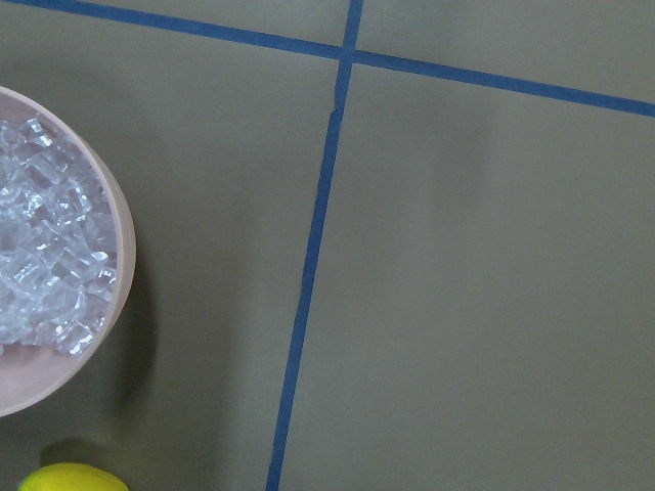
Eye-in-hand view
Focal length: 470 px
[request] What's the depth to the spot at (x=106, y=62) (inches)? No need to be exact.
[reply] I'd say 14 inches.
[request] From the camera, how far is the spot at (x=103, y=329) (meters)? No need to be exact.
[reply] It's about 0.28 meters away.
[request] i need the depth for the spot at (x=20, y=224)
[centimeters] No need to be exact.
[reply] I'd estimate 31 centimeters.
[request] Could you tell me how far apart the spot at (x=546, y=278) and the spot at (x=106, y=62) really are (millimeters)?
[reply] It's about 382 millimeters.
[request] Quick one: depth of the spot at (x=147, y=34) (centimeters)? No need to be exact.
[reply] Its depth is about 36 centimeters.
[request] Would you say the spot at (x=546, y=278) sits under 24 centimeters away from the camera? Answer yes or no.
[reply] No.
